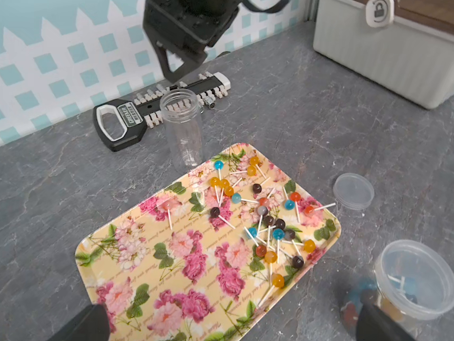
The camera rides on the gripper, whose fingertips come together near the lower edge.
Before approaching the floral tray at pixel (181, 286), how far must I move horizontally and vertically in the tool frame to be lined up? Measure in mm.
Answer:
left 57 millimetres and down 173 millimetres
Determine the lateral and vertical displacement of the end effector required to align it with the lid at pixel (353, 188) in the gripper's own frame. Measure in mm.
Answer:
right 186 millimetres and down 114 millimetres
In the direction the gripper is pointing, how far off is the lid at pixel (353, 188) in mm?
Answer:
around 280 millimetres
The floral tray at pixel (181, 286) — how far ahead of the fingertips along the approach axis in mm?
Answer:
around 165 millimetres
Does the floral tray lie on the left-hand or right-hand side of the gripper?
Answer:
left
